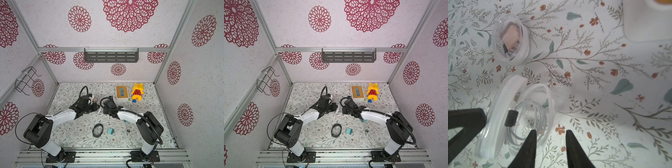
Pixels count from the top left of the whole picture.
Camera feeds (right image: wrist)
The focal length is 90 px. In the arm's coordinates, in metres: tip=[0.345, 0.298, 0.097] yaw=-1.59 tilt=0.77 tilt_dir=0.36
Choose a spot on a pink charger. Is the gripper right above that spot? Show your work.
Pink charger: at (511, 37)
Where the gripper would land: (566, 123)
Gap right in the image: about -0.108 m
Gap up in the image: about 0.162 m
Image right, in the arm's axes = (cos(yaw), sin(yaw)) = (cos(-1.59), sin(-1.59)) = (-0.019, -1.000)
Image up, in the arm's axes = (-sin(yaw), cos(yaw)) = (1.000, -0.019)
Move = gap right * image right + gap up * image up = -0.108 * (-0.019, -1.000) + 0.162 * (1.000, -0.019) = (0.164, 0.105) m
Target = tip + move = (0.345, 0.298) + (0.164, 0.105) = (0.509, 0.403) m
Distance to move = sqrt(0.164^2 + 0.105^2) = 0.195 m
Lined up (within 0.02 m)? 0.195 >= 0.02, so no
